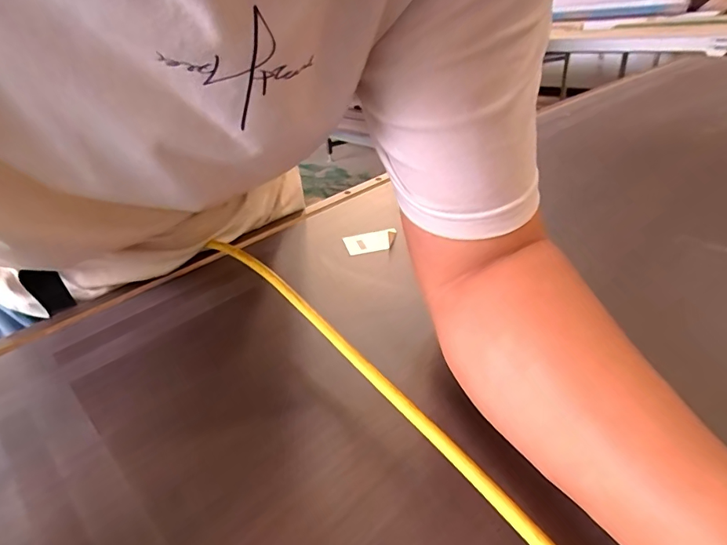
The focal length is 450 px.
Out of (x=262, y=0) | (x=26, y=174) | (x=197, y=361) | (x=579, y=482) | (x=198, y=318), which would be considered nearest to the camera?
(x=262, y=0)

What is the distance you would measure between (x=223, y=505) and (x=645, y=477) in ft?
0.670

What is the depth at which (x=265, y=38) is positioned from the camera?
0.615ft

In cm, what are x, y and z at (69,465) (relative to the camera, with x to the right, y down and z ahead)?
(-17.8, 11.6, 26.9)

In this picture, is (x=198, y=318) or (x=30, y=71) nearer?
(x=30, y=71)

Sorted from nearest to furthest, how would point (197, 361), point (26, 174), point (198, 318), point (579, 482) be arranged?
point (579, 482) < point (26, 174) < point (197, 361) < point (198, 318)

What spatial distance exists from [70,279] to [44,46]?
27.4cm

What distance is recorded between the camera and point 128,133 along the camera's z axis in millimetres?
235

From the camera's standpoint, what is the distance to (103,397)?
0.317 metres

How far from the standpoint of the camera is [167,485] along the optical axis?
0.835 ft

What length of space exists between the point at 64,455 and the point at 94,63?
0.229 m

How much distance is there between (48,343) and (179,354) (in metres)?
0.112

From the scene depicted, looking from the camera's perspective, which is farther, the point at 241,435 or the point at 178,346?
the point at 178,346

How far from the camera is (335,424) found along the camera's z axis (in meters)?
0.282

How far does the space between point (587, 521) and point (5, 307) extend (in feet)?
1.656

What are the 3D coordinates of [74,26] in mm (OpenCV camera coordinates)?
(-117, -100, 181)

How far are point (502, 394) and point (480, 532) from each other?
0.221ft

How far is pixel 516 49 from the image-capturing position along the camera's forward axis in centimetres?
22.4

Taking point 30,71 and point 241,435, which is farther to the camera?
point 241,435

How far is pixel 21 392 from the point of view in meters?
0.324

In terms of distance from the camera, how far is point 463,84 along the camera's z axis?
0.746 feet

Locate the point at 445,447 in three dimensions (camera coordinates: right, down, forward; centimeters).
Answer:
(4.4, 9.4, 24.2)

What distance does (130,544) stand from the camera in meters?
0.229
